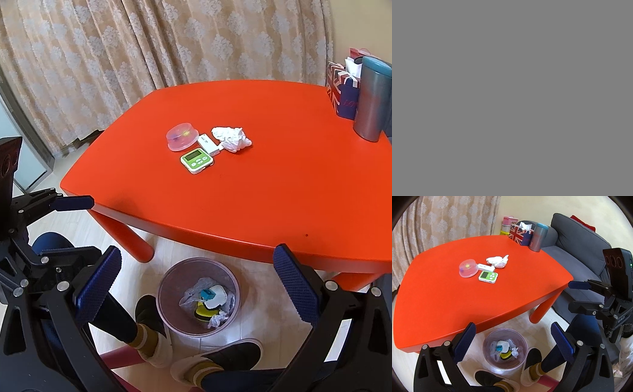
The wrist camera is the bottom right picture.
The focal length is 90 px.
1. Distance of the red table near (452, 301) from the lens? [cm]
17.7 centimeters
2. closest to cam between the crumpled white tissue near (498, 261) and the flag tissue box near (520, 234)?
the crumpled white tissue
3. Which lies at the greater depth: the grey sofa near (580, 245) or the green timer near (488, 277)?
the grey sofa
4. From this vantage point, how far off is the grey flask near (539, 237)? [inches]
14.8 inches
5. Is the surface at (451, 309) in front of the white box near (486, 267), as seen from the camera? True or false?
true
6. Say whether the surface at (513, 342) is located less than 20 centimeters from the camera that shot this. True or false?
false
